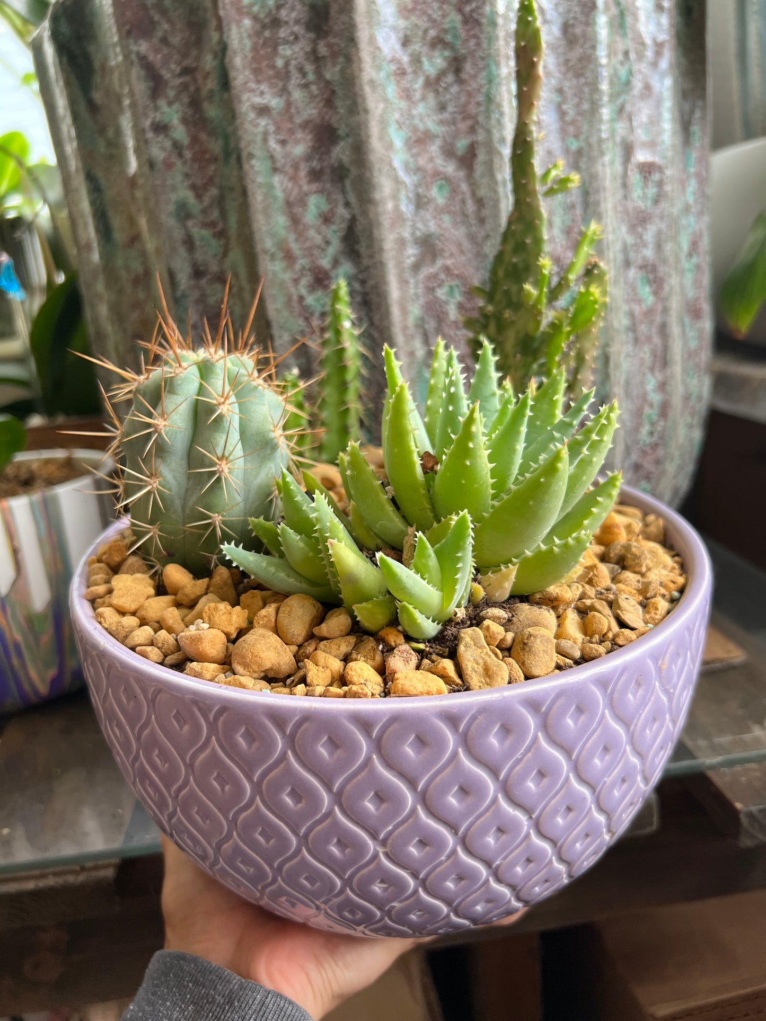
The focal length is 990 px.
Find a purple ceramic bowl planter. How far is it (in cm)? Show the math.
Location: (403, 772)
Endpoints: (138, 792), (669, 752)
Apparent span = sqrt((669 - 138)^2 + (792 - 752)^2) = 533 px
Physical span: about 15.7 cm
Distance = focal length * physical span / apparent span = 990 * 15.7 / 533 = 29.2 cm
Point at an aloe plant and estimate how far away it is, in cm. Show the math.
Location: (445, 500)
Endpoints: (258, 580), (614, 427)
Apparent span = sqrt((614 - 258)^2 + (580 - 427)^2) = 387 px
Physical span: about 12.6 cm
Distance = focal length * physical span / apparent span = 990 * 12.6 / 387 = 32.2 cm
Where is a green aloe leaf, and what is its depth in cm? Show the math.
Location: (405, 463)
Endpoints: (399, 384), (420, 530)
Apparent span = sqrt((420 - 399)^2 + (530 - 384)^2) = 148 px
Physical span: about 4.8 cm
Distance = focal length * physical span / apparent span = 990 * 4.8 / 148 = 32.1 cm
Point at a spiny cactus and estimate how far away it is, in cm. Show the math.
Location: (197, 443)
Endpoints: (187, 568), (223, 298)
Apparent span = sqrt((223 - 187)^2 + (568 - 298)^2) = 272 px
Physical span: about 9.7 cm
Distance = focal length * physical span / apparent span = 990 * 9.7 / 272 = 35.3 cm
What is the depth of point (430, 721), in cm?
27.1
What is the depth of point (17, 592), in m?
0.472
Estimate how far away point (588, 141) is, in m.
0.470
